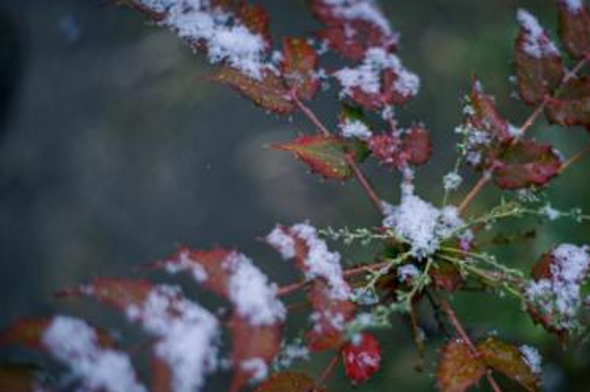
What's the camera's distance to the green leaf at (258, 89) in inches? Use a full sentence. In camera coordinates, the green leaf at (258, 89) has a depth of 19.9 in.
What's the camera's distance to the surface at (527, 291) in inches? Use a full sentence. In camera coordinates, the surface at (527, 291) has a depth of 19.6 in.
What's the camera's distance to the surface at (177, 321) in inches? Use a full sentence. In camera coordinates, the surface at (177, 321) has a depth of 17.3 in.
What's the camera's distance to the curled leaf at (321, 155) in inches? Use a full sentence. In camera coordinates, the curled leaf at (321, 155) has a depth of 19.8 in.
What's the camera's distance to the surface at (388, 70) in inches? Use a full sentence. In camera coordinates, the surface at (388, 70) has a depth of 21.1 in.
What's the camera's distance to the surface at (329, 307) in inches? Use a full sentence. In camera coordinates, the surface at (329, 307) has a depth of 17.9 in.
